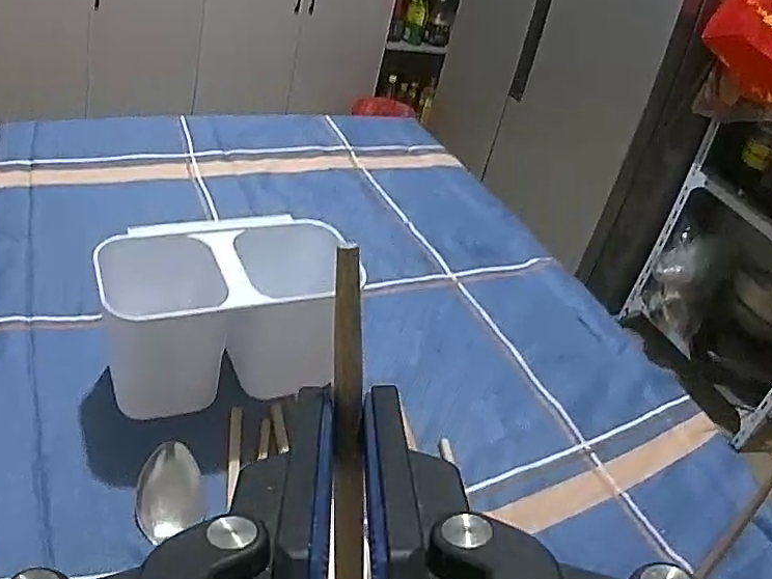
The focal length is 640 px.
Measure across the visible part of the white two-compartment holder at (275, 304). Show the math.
True size ~ 9.9 cm
Edges: (214, 221), (237, 375)
Size in the image = sqrt((237 - 214)**2 + (375 - 221)**2) = 156 px
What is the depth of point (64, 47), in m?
2.00
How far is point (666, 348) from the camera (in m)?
1.81
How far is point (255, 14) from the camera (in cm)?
223.9
